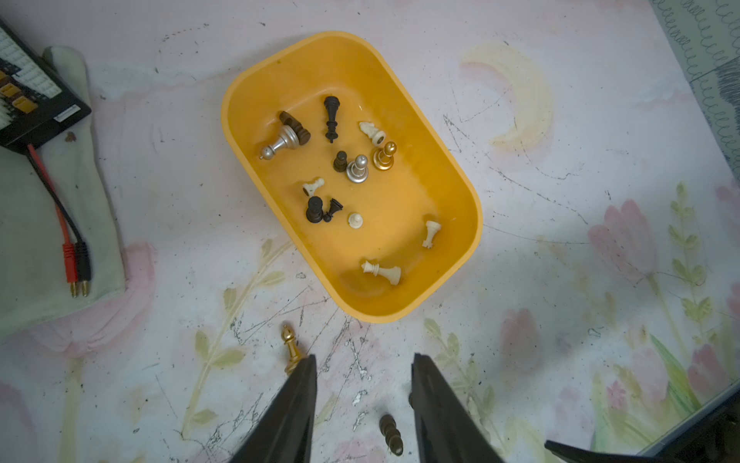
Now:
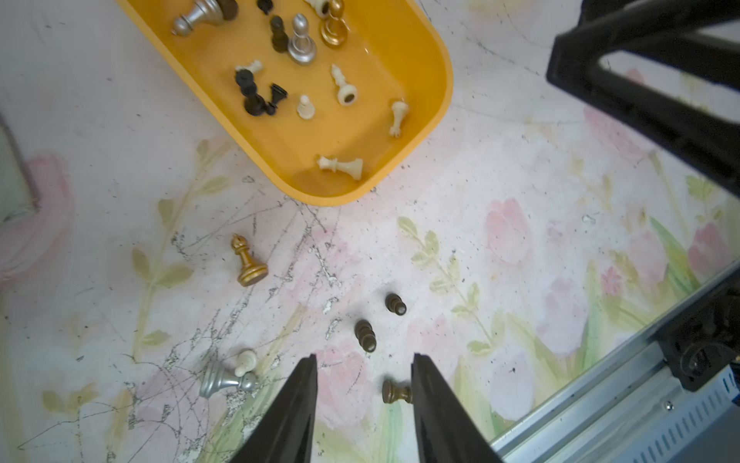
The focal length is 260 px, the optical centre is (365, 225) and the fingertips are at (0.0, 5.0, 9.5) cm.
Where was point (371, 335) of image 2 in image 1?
[397, 436]
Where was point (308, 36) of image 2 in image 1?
[365, 166]
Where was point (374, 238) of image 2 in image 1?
[403, 336]
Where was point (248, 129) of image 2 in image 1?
[305, 233]
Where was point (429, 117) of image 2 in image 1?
[464, 249]
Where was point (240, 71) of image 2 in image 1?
[310, 191]
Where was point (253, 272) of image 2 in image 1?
[296, 360]
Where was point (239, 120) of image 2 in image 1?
[299, 226]
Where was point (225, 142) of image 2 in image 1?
[286, 242]
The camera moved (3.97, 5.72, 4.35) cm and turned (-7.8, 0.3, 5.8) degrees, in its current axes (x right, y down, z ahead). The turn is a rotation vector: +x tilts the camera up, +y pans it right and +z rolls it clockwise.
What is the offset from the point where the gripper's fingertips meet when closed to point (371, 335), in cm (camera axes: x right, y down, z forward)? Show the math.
Match in image 1: (397, 436)
Lens distortion: small, but non-square pixels can throw off triangulation
Depth by eye ≈ 21.3 cm
Right of the camera ≈ 0.5 cm
Down from the camera ≈ 8.4 cm
From the fingertips = (right, down, depth) − fingertips = (0.5, 8.4, 21.3) − (0.0, 5.0, 9.5) = (0.5, 3.4, 11.8) cm
Between the fingers? no
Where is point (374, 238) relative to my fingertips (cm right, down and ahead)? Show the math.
Match in image 1: (403, 336)
Lens distortion: small, but non-square pixels can throw off triangulation
Depth by eye ≈ 25.0 cm
Right of the camera = (x − centre x) × depth ÷ focal length = (374 − 365) × 25.0 ÷ 260 = 0.9 cm
Down from the camera = (y − centre y) × depth ÷ focal length = (238 − 225) × 25.0 ÷ 260 = 1.2 cm
From the fingertips = (right, down, depth) − fingertips = (0.9, 1.2, 25.0) − (0.0, 5.0, 9.5) = (0.9, -3.8, 15.5) cm
Between the fingers? no
